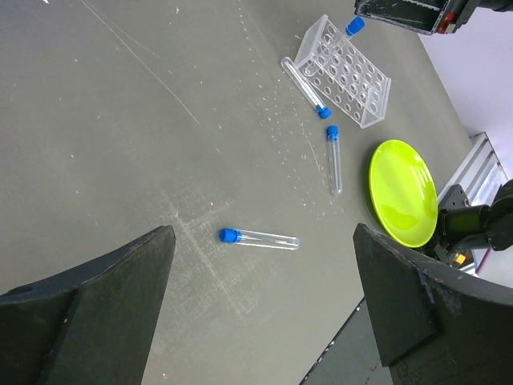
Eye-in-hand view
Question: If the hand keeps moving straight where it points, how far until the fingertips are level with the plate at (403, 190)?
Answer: Still 21.4 cm.

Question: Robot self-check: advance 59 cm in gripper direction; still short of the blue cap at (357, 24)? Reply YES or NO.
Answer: NO.

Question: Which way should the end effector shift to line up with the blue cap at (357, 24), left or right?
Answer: My answer: right.

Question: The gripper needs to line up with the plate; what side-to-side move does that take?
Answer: 20.4 cm to the right, roughly.

